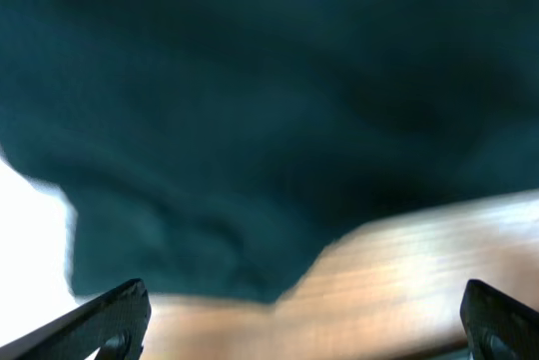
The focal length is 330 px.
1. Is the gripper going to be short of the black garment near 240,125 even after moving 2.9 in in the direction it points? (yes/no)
yes
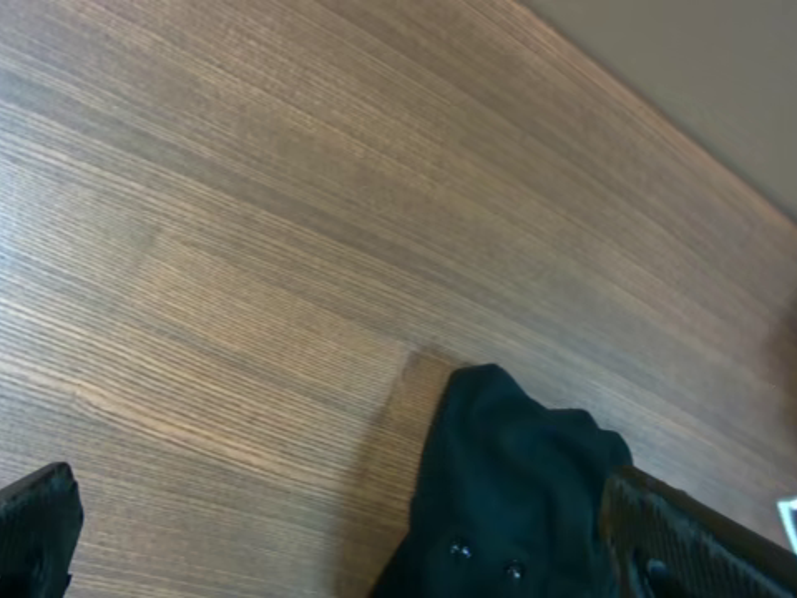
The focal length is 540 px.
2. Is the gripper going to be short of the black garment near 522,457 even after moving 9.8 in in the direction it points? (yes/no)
no
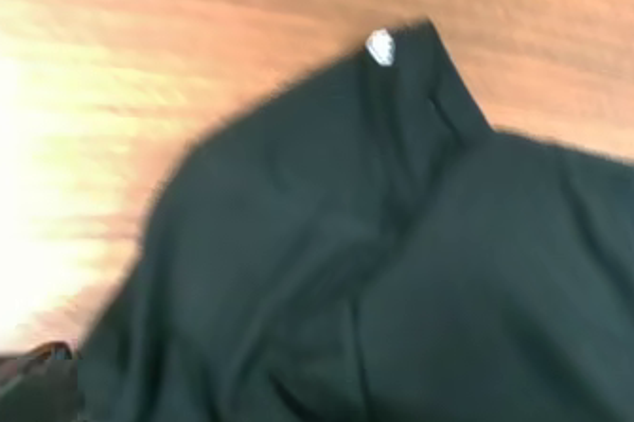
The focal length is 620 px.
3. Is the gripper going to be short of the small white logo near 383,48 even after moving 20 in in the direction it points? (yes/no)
no
